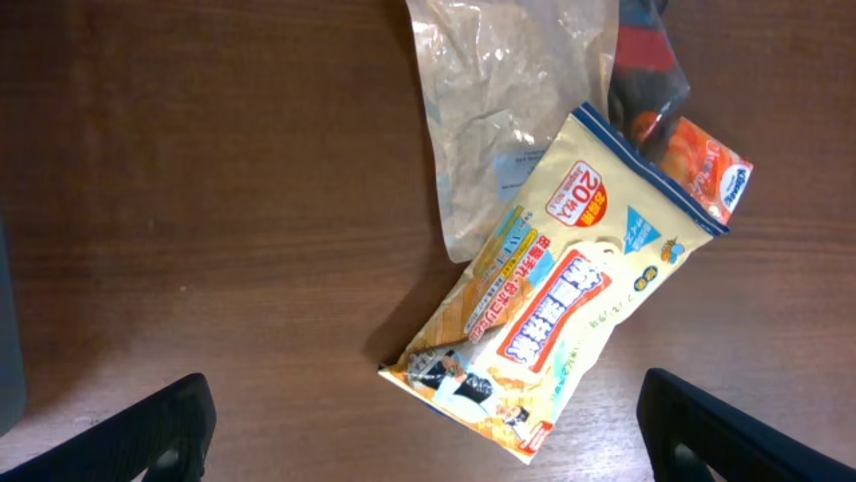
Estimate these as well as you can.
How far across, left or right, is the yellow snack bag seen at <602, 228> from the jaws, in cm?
right by 11.0cm
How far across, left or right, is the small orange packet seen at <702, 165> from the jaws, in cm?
right by 19.8cm
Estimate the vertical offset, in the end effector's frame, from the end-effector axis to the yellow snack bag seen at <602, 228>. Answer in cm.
down by 4.1cm
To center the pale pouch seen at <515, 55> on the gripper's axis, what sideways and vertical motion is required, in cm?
right by 5.8cm, up by 5.7cm
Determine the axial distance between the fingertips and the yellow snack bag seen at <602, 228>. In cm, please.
~18.0cm
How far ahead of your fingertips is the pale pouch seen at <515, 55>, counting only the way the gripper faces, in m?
~0.241m
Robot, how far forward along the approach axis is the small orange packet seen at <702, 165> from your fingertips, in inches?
~9.2in
